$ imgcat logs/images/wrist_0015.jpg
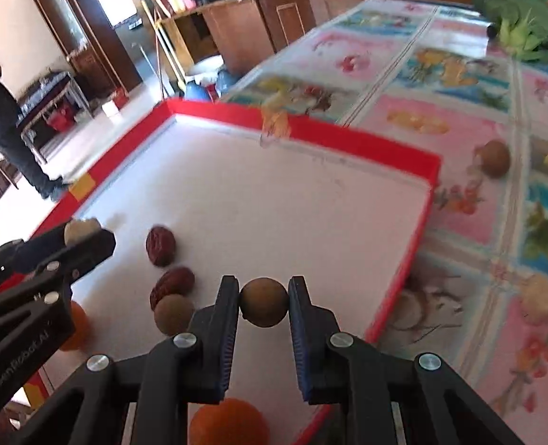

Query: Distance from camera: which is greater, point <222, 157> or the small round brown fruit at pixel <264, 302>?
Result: point <222, 157>
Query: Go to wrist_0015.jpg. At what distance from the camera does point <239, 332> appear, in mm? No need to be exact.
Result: about 139 mm
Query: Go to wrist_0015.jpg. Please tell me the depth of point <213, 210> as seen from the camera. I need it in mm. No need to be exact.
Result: about 193 mm
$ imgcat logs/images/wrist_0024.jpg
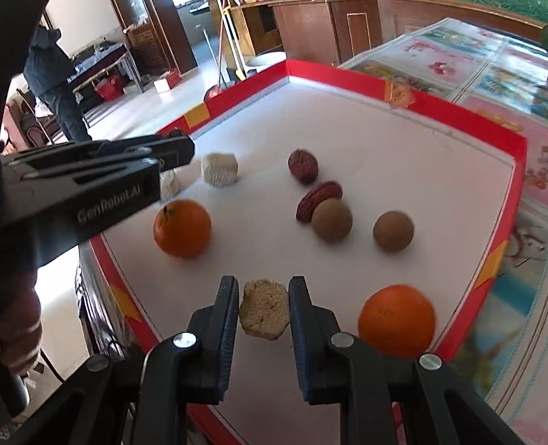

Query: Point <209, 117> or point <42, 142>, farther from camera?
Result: point <42, 142>
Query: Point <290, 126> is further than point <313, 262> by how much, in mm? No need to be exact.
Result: about 90 mm
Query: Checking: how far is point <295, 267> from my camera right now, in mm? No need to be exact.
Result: about 154 mm
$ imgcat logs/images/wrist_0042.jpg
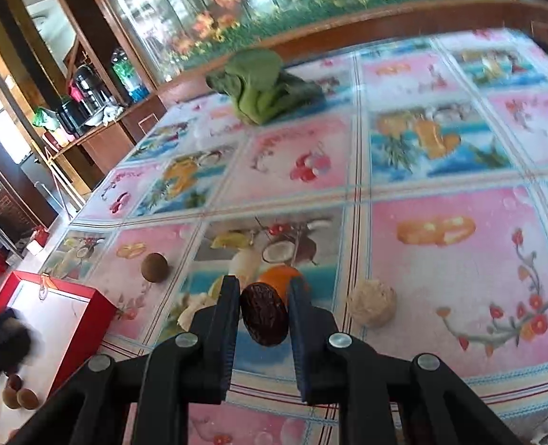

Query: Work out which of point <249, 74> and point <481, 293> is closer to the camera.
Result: point <481, 293>
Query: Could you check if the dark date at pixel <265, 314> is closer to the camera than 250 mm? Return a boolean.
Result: true
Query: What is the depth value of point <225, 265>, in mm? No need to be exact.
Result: about 221 mm
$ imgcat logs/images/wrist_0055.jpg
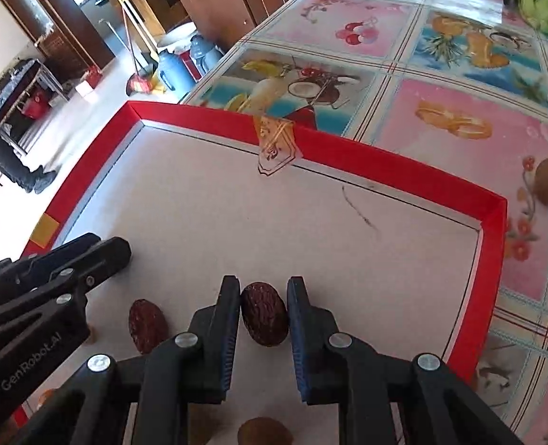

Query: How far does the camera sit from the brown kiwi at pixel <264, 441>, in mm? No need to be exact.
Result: about 87 mm
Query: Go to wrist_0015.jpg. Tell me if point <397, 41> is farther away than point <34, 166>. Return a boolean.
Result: false
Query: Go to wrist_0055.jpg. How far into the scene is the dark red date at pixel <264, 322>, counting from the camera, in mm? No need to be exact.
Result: about 109 mm
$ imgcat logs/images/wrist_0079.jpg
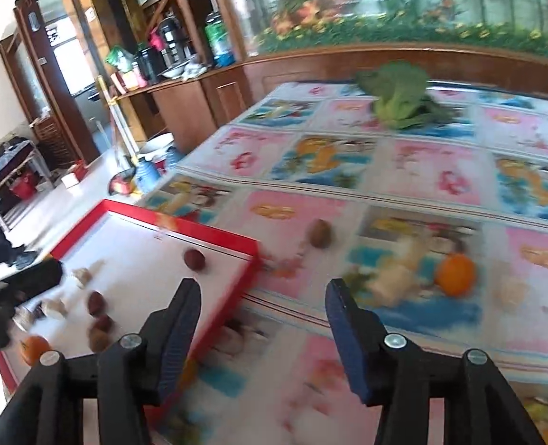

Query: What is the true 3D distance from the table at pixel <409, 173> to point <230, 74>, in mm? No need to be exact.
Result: about 1321 mm
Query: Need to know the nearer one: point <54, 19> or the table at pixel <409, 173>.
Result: the table at pixel <409, 173>
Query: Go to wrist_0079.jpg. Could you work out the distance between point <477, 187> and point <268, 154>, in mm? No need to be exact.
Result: about 290 mm
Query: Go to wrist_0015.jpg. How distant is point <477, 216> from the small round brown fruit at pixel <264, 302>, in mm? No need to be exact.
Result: about 136 mm
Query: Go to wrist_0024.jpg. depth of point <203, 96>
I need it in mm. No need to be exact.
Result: about 2390 mm
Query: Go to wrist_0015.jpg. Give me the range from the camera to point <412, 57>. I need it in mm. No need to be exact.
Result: about 273 mm
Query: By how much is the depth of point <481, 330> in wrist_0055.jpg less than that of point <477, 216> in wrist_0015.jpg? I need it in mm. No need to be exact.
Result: 64 mm
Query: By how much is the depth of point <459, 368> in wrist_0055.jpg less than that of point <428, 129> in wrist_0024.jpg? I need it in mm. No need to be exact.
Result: 127 mm
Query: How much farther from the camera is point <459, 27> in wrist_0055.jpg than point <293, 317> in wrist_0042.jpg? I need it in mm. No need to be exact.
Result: 98 mm
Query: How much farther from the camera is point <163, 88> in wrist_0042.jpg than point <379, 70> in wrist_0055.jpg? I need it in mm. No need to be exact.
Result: 1090 mm
